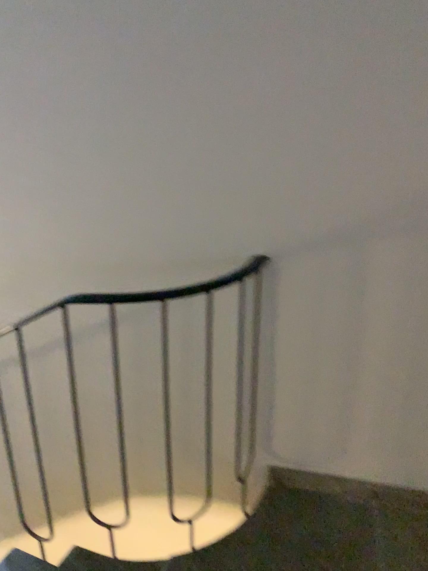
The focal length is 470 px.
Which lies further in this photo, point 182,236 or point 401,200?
point 182,236

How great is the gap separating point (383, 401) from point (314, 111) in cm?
99

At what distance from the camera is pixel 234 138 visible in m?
1.44

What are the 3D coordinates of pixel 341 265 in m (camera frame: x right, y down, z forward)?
(0.40, -0.04, 1.50)

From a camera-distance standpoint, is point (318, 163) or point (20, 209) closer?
point (318, 163)

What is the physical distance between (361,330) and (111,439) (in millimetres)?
1164

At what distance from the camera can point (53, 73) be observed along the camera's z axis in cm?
150

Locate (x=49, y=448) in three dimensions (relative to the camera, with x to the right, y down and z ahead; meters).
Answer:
(-0.72, 0.74, 2.07)

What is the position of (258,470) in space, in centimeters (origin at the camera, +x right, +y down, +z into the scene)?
(18, 75, 185)

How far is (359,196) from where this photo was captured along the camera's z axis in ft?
4.63

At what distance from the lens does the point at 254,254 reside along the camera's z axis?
1557 millimetres

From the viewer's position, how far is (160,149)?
151cm

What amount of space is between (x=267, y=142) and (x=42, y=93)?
752mm

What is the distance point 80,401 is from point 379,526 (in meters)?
1.21

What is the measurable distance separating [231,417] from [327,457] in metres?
0.38

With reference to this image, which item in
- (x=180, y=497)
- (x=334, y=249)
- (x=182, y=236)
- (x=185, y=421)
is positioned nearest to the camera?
(x=334, y=249)

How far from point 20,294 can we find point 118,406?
73 centimetres

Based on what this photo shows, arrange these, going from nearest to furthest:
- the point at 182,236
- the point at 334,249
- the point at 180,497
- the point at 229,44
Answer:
the point at 229,44 → the point at 334,249 → the point at 182,236 → the point at 180,497

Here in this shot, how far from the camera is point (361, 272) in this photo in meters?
1.49

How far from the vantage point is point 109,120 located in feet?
4.97

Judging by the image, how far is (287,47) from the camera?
1.32 metres

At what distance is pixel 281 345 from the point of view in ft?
5.39

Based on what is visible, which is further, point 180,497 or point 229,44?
point 180,497
